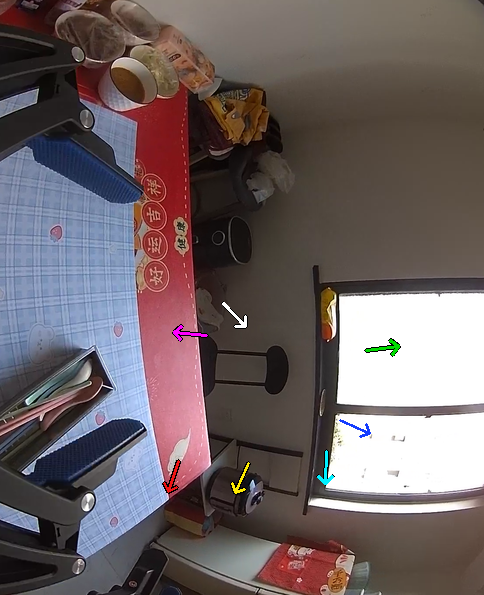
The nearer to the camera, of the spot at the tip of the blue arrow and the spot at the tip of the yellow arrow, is the spot at the tip of the yellow arrow.
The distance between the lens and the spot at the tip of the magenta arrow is 0.64 m.
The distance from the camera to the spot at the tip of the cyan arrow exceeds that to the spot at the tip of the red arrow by 0.85 m.
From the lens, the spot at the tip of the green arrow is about 1.24 m away.
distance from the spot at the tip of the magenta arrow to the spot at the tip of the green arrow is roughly 1.18 m
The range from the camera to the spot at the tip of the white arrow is 1.44 m.
